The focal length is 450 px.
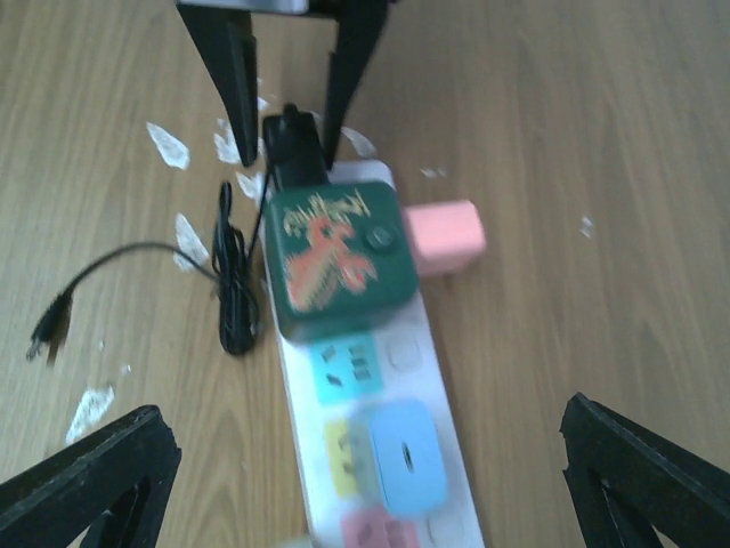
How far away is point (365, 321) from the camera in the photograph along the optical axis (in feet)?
0.636

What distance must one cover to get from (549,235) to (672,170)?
0.145m

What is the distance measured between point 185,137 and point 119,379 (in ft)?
0.482

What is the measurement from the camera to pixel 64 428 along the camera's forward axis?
21.2 cm

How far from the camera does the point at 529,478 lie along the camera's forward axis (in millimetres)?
257

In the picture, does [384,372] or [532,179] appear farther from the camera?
[532,179]

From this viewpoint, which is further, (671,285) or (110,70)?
(671,285)

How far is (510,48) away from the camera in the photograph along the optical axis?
0.365 m

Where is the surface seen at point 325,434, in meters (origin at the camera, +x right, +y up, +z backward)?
(-0.019, -0.074, -0.209)

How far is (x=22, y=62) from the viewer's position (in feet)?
0.868

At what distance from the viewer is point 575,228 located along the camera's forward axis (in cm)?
32.1

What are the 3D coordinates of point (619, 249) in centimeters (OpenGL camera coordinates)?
(18.6, 1.9, -32.5)

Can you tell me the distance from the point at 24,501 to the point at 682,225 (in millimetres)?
418

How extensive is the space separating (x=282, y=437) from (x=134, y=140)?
7.62 inches

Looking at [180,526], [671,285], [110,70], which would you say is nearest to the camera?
[180,526]

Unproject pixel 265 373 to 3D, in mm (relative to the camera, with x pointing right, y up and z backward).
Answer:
(-55, -53, -241)

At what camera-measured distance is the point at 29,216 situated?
0.238m

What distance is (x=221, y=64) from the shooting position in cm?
18.4

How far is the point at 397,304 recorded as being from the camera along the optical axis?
17.8 cm

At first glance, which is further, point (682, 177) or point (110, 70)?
point (682, 177)

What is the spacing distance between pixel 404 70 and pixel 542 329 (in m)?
0.211

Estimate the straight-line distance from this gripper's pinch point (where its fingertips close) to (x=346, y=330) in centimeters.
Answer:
11.0

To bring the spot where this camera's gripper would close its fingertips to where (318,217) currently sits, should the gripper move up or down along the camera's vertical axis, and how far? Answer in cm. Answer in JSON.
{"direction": "up", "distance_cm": 5.6}

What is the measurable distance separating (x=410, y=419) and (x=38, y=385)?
181 millimetres

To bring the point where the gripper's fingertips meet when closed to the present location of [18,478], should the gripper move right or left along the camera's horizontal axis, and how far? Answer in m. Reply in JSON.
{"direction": "left", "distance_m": 0.053}

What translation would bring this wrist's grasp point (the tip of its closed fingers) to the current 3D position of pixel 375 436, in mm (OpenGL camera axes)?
(3, -30, -79)

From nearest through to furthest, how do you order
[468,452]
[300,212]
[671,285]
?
[300,212] → [468,452] → [671,285]
